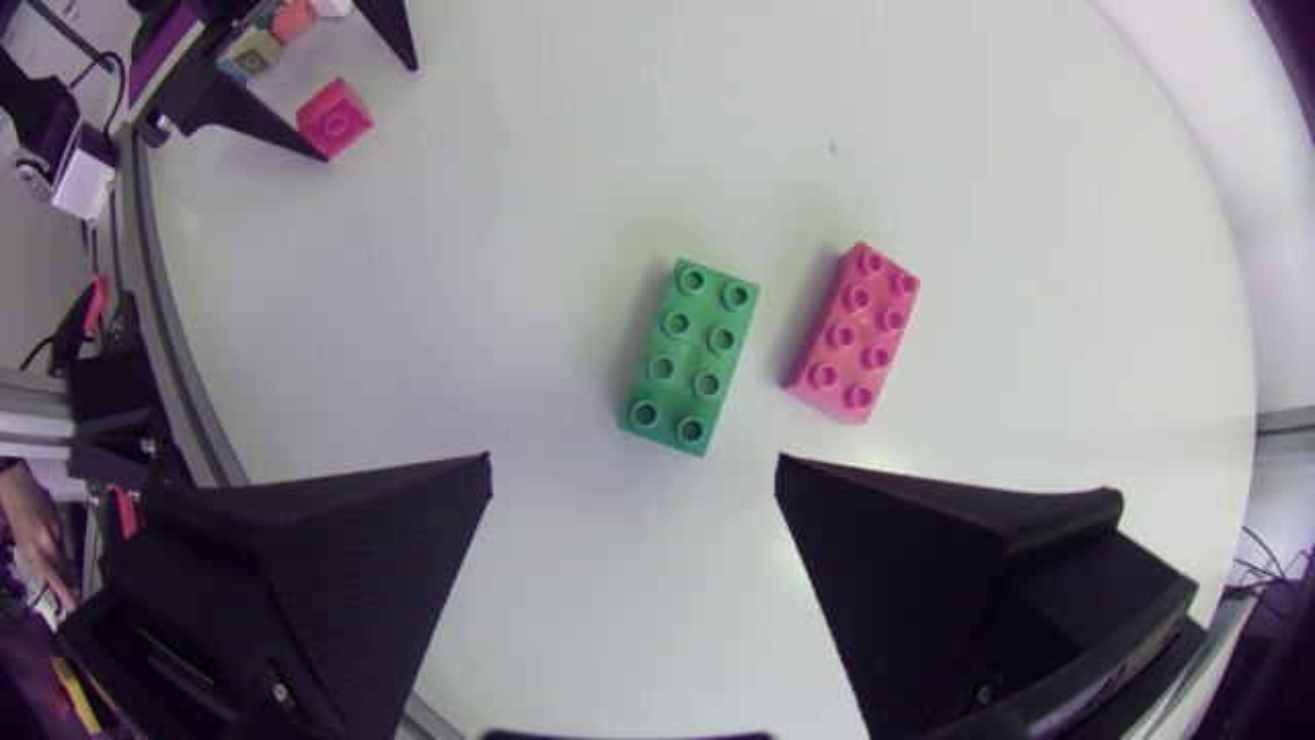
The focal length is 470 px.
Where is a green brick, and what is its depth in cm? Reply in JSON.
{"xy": [709, 299], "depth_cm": 16.2}
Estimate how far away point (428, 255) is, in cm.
18.6
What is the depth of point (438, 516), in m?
0.087
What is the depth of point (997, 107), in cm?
19.3
